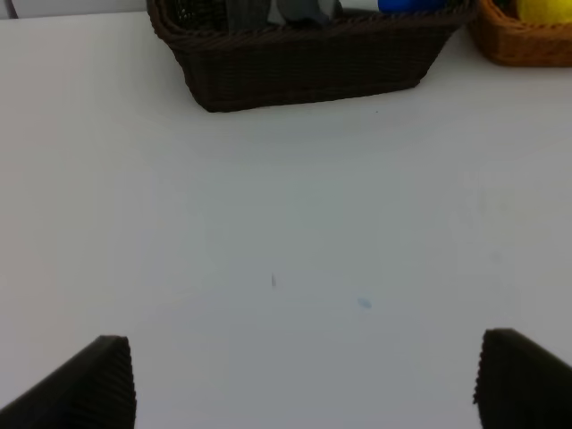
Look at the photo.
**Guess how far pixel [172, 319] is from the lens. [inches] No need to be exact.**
~16 inches.

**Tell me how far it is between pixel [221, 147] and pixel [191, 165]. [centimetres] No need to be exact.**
~3 centimetres.

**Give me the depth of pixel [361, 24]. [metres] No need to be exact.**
~0.47 metres.

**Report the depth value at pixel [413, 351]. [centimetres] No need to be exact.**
~40 centimetres.

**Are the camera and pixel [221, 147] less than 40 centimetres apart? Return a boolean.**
False

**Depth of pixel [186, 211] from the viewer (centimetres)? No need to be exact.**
~46 centimetres.

